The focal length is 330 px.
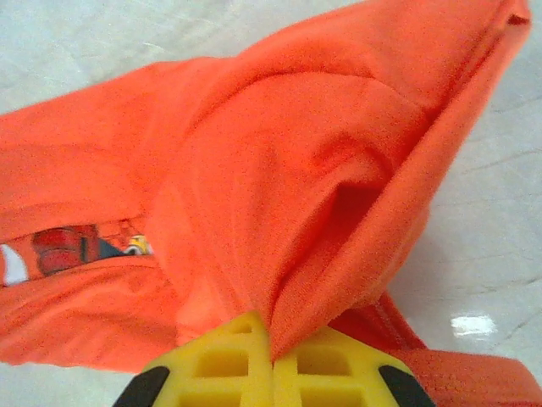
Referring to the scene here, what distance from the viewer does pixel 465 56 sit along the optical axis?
0.147m

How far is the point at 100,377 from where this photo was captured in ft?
0.920

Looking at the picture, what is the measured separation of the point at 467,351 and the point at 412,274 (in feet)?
0.173

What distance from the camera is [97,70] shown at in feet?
0.788

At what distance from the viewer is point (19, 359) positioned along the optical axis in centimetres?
29.7

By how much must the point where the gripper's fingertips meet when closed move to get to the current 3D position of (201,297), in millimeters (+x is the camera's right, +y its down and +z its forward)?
(-43, 23, 117)

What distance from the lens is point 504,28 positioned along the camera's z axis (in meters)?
0.151

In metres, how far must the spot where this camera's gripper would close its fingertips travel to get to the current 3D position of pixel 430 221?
0.132

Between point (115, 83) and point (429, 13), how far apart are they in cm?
19.8

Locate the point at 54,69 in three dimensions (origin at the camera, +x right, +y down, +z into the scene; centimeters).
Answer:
(-16.3, -10.3, 25.2)

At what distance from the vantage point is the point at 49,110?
0.830ft

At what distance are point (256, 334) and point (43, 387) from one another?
1.101 feet

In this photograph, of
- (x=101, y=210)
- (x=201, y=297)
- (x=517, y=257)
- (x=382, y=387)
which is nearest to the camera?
(x=382, y=387)

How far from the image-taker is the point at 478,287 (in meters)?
0.182

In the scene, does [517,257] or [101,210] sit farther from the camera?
[101,210]

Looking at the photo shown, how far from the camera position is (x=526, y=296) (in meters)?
0.175

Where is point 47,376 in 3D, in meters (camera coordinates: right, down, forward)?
(-0.200, 0.157, 0.301)

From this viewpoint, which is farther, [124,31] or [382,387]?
[124,31]

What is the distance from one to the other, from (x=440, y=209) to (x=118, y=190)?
21.4 cm

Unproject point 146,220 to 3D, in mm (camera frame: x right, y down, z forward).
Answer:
(-86, 11, 236)

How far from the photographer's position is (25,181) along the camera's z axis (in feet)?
0.883

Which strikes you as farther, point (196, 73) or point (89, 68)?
point (89, 68)

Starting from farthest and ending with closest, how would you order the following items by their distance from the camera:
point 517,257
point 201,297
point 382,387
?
point 201,297 > point 517,257 > point 382,387

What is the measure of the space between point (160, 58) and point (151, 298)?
17.2cm

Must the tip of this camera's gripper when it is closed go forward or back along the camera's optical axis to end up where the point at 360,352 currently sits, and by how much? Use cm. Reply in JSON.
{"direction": "back", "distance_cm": 2.5}

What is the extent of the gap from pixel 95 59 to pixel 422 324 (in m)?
0.282

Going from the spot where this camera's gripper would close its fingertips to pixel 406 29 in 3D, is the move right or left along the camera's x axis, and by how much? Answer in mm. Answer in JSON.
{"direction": "right", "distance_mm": 63}
